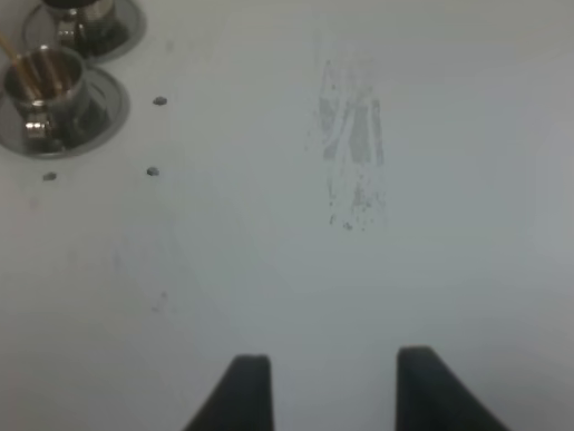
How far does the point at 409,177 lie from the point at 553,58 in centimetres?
16.2

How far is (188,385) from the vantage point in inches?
14.10

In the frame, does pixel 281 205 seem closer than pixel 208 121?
Yes

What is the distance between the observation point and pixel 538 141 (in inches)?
17.75

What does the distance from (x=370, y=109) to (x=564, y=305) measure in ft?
0.612

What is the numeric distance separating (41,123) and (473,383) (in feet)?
1.027

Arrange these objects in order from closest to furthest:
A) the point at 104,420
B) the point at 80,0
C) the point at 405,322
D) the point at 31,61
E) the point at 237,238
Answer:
the point at 104,420 → the point at 405,322 → the point at 237,238 → the point at 31,61 → the point at 80,0

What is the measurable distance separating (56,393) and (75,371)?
1.4cm

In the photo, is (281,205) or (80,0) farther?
(80,0)

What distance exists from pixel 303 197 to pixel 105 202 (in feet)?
0.418

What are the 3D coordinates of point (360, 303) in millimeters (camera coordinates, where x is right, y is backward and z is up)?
(42, -383, -50)

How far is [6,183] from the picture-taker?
17.61 inches

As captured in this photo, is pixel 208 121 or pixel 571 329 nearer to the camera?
pixel 571 329

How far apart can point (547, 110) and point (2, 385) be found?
38.5 centimetres

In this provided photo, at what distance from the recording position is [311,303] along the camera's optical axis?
38.5cm

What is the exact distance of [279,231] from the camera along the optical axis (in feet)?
1.364

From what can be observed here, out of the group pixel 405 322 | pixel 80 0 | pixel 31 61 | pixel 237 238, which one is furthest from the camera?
pixel 80 0

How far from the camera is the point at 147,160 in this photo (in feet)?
1.492

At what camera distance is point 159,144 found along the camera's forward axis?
46.3 cm

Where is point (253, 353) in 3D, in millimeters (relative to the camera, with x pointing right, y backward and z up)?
(-18, -368, -75)

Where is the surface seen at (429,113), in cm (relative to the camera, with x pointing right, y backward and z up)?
(10.0, -47.1, 7.2)

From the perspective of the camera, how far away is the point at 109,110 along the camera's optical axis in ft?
1.575

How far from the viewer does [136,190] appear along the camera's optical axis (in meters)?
0.439
